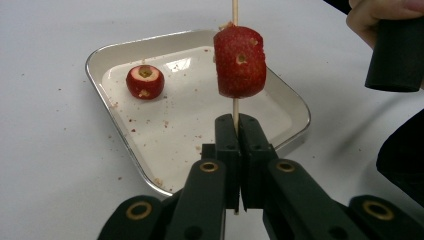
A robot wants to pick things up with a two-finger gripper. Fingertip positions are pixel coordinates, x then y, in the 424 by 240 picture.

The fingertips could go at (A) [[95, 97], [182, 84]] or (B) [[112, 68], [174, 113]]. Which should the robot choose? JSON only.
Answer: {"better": "B", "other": "blocked"}

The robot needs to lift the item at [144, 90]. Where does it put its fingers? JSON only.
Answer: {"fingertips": [[113, 87], [177, 87]]}

